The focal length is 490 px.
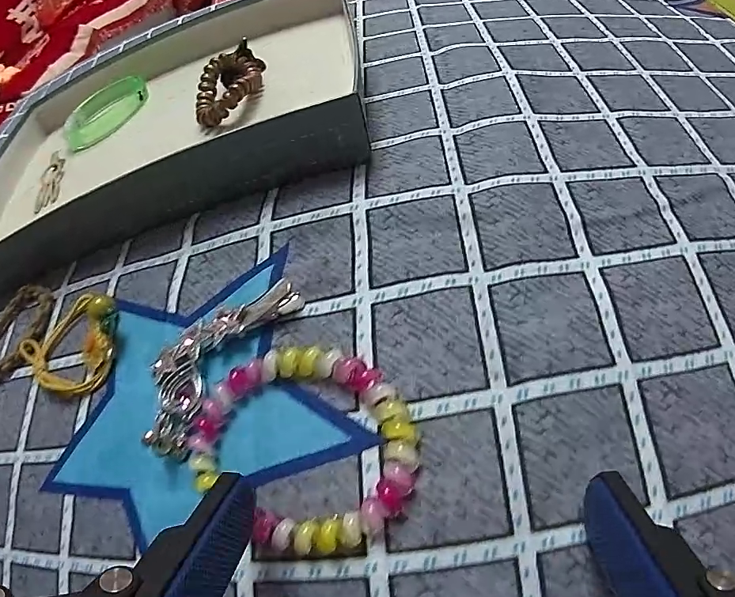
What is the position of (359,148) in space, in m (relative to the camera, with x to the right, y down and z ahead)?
(-0.004, -0.064, 0.200)

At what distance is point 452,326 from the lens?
5.91 inches

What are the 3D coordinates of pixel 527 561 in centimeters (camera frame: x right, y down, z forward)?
(4.0, 6.6, 10.6)

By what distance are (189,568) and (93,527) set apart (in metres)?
0.093

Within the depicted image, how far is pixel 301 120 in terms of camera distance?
0.607 feet

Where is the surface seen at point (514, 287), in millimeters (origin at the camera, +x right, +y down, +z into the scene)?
(48, -4, 155)

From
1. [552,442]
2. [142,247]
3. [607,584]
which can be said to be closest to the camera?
[607,584]

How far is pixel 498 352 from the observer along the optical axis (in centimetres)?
14.2

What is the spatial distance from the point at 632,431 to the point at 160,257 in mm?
197

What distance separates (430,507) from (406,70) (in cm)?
22.6

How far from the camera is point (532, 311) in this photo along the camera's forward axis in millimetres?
148

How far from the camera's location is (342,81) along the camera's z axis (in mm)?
256

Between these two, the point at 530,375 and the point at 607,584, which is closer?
the point at 607,584

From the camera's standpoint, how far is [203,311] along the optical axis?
17.9 centimetres

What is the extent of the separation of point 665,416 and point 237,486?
4.64 inches

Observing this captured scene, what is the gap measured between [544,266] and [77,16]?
1.934 meters

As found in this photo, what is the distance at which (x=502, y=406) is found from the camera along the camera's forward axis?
13.2 centimetres

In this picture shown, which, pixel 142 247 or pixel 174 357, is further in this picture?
pixel 142 247

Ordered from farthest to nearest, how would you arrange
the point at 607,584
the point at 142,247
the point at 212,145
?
the point at 142,247
the point at 212,145
the point at 607,584

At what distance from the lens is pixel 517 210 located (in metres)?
0.173

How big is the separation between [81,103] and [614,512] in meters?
0.454

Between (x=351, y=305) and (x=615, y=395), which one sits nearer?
(x=615, y=395)

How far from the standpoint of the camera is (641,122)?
19.1cm
